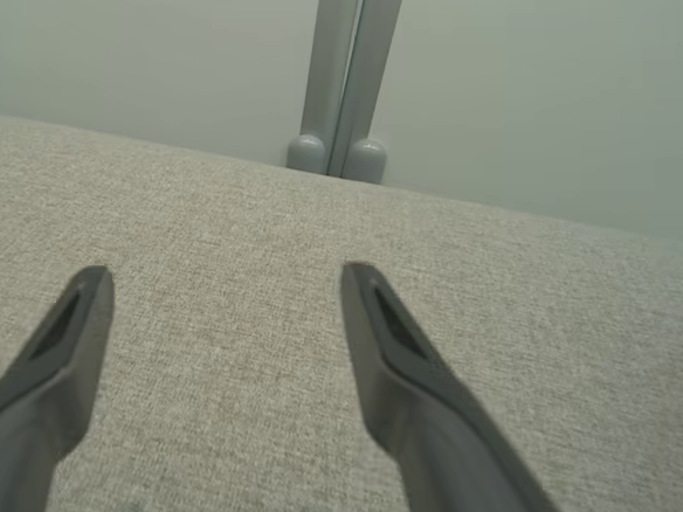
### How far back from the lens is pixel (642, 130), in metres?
Approximately 0.565 m

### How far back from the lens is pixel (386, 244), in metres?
Approximately 0.256 m

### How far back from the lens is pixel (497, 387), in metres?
Approximately 0.201 m

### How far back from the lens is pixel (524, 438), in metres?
Approximately 0.186 m

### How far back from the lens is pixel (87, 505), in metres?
Approximately 0.134 m

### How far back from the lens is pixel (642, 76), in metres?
Approximately 0.532 m

